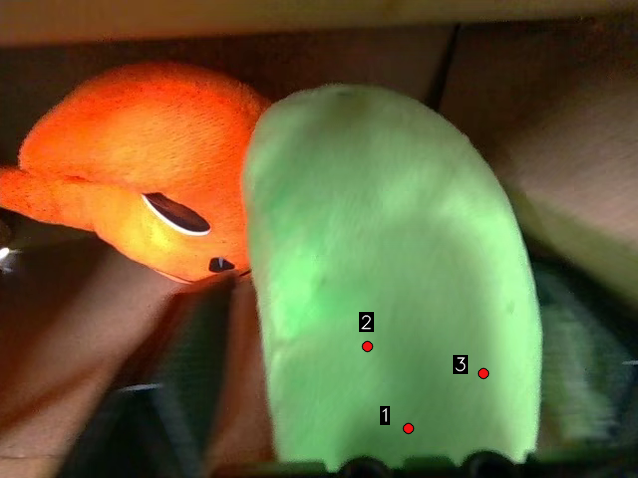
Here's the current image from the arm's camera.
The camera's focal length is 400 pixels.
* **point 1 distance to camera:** 67 mm.
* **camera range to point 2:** 70 mm.
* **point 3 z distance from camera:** 70 mm.
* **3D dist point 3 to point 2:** 22 mm.
